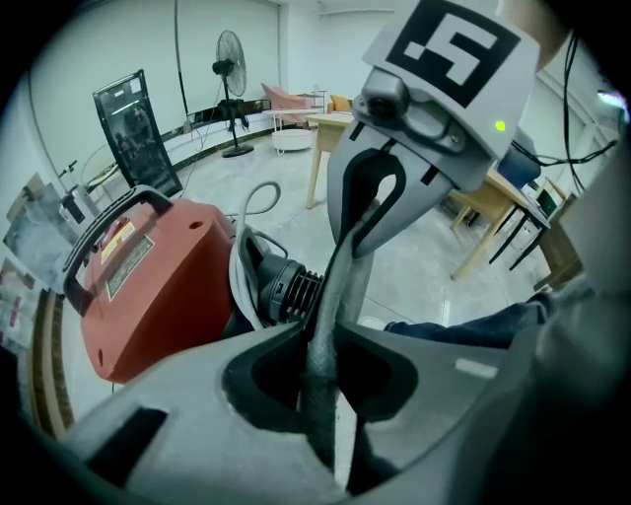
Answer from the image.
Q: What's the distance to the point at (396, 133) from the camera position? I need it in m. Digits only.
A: 0.083
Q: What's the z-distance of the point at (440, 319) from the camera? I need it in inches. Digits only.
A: 17.8
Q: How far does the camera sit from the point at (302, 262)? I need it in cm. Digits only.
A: 61.1
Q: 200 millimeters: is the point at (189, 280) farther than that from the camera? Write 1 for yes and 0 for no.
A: 0
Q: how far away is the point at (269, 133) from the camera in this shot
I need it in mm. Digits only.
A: 2245
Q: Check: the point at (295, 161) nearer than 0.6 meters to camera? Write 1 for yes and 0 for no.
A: 0
